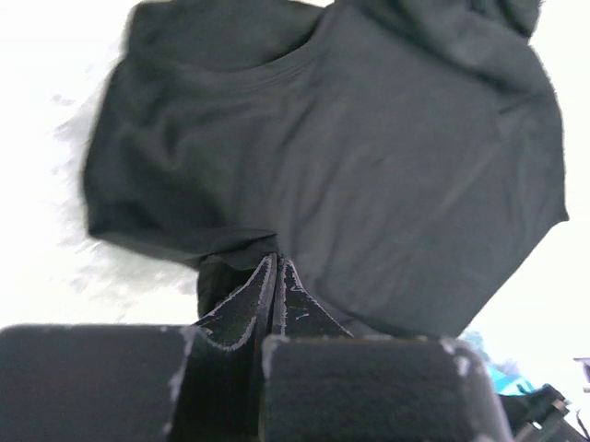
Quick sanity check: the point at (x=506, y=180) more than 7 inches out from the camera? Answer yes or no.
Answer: yes
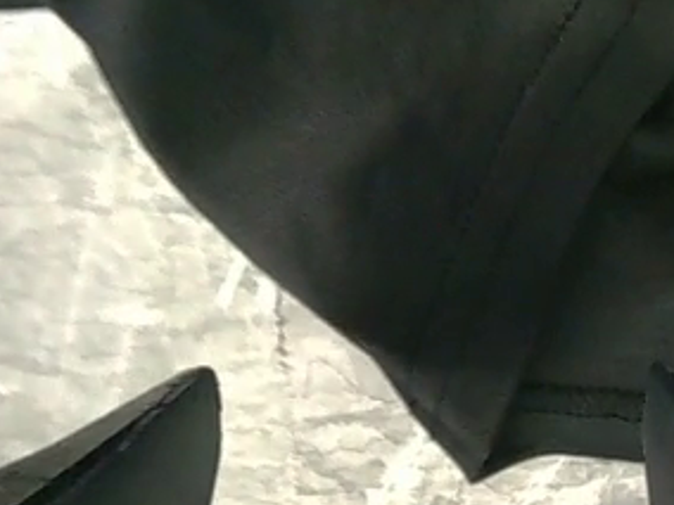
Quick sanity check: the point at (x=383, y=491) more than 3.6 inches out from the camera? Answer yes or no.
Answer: yes
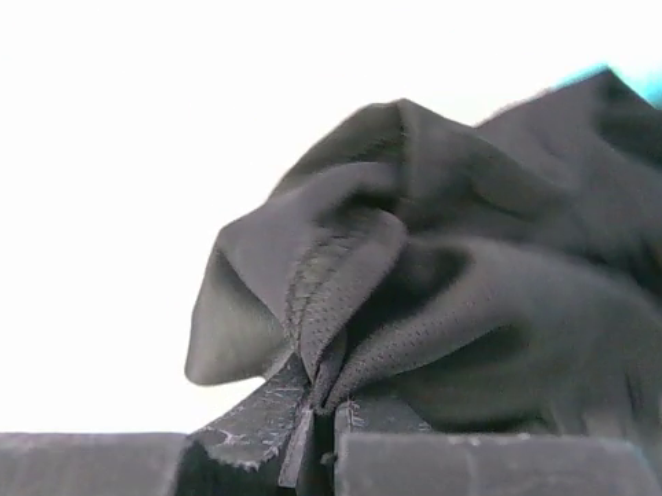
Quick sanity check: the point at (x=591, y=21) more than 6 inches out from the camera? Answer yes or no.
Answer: yes
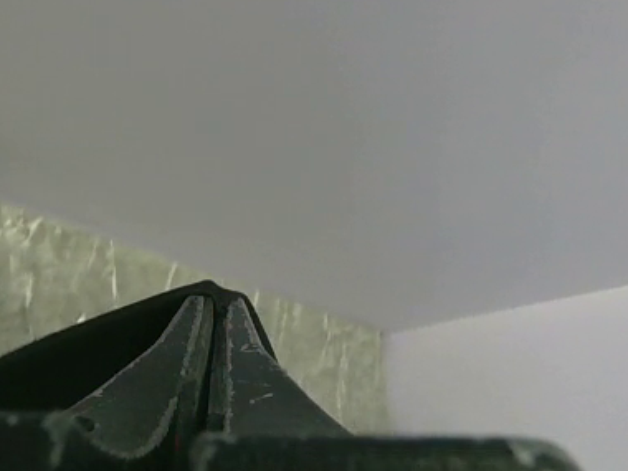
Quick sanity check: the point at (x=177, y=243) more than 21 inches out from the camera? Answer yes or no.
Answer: yes
